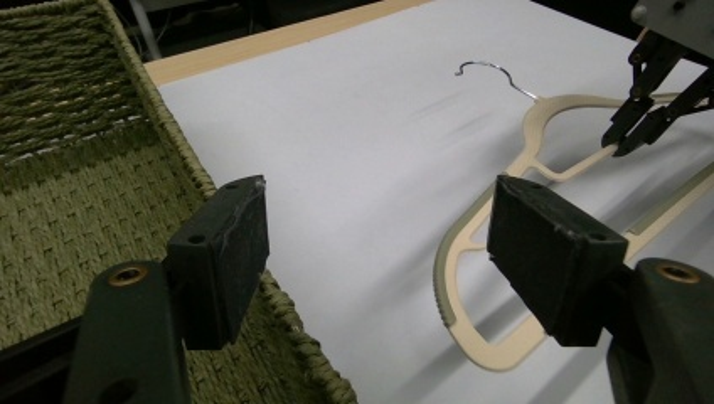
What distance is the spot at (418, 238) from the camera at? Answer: The depth is 28.4 cm.
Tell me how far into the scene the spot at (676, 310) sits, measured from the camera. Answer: Roughly 5.7 cm.
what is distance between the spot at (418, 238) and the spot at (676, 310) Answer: Approximately 22.8 cm.
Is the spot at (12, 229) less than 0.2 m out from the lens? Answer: no
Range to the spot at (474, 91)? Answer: The spot at (474, 91) sits about 42.2 cm away.
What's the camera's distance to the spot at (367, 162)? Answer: The depth is 33.9 cm.
